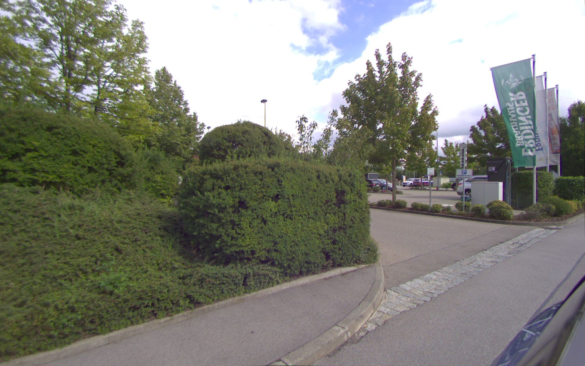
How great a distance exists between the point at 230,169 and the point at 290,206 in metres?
0.89

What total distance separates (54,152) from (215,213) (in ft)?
7.57

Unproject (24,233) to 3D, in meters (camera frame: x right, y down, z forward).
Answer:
(-2.48, 0.48, 2.85)

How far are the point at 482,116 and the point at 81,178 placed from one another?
79.6 feet

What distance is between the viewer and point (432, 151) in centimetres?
4138

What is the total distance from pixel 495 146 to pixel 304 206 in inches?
917

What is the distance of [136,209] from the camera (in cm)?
379

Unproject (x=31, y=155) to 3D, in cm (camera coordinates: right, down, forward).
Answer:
(-313, -29, 368)

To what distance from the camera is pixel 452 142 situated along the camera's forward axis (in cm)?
3908

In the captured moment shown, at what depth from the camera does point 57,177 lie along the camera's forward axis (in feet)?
12.7

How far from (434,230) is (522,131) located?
25.8 feet

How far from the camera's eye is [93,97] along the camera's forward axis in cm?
1098

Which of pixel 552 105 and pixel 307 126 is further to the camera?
pixel 552 105

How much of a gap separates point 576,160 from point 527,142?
11.1 m

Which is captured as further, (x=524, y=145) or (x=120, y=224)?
(x=524, y=145)

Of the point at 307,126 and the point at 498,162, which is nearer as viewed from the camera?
the point at 307,126

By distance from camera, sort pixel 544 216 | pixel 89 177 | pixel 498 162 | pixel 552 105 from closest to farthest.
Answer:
pixel 89 177 < pixel 544 216 < pixel 498 162 < pixel 552 105

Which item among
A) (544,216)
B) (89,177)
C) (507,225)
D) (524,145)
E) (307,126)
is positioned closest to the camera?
(89,177)

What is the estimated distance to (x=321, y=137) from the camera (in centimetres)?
631

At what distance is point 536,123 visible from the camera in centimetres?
1293

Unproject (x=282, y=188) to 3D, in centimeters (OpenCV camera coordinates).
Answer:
(-8, 11, 371)

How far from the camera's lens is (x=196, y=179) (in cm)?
346

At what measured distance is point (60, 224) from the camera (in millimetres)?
3053
